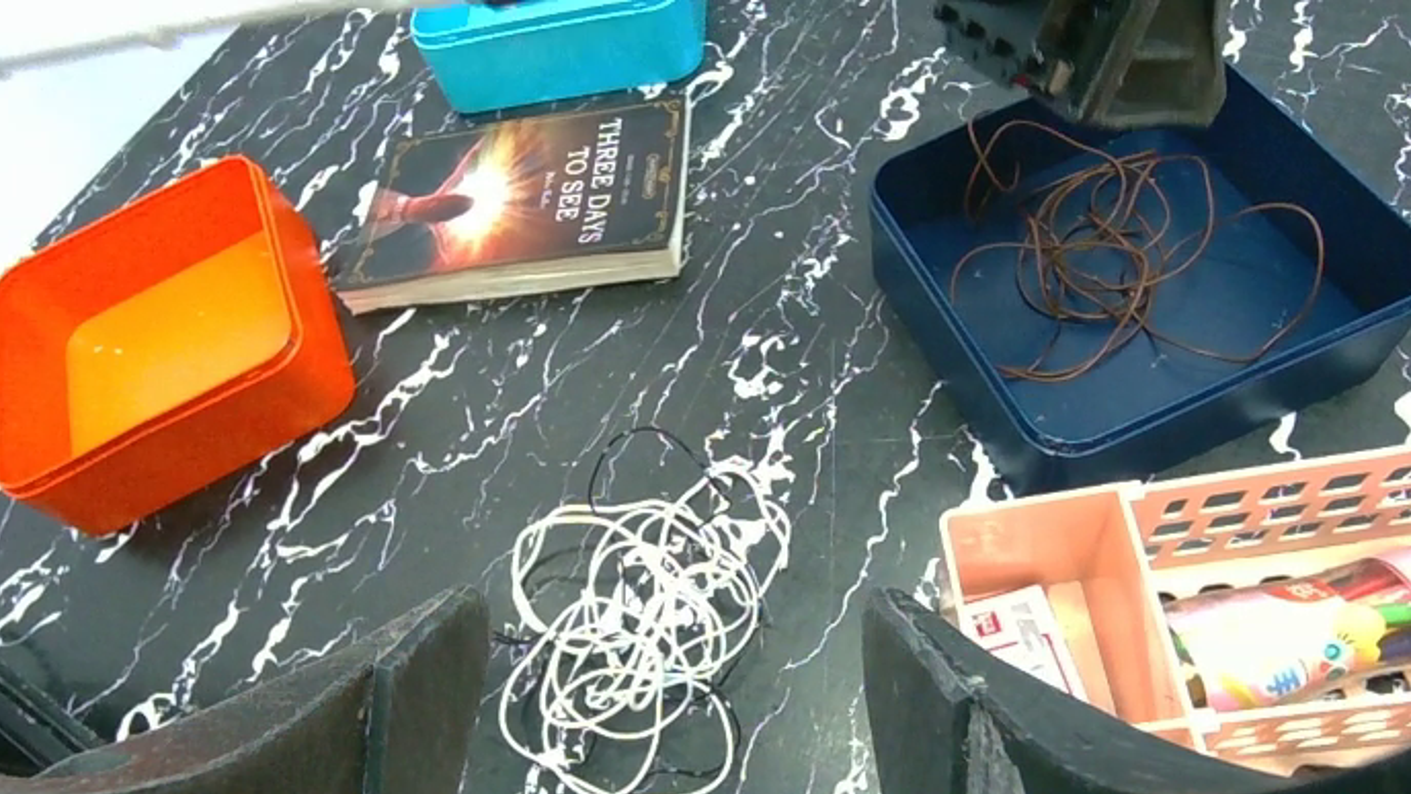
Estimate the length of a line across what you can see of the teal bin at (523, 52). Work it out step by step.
True size ~ 18.1 cm
Edge pixels: (425, 61), (702, 44)
Size in pixels = sqrt((702 - 425)**2 + (61 - 44)**2) = 278 px
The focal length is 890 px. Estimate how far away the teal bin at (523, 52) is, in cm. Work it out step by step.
Depth = focal length * true size / size in pixels = 890 * 18.1 / 278 = 57.9 cm
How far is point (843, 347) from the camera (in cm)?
46.4
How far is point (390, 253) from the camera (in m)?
0.546
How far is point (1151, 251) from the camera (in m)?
0.449
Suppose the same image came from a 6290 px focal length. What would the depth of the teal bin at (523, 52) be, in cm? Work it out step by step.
Depth = focal length * true size / size in pixels = 6290 * 18.1 / 278 = 409.5 cm
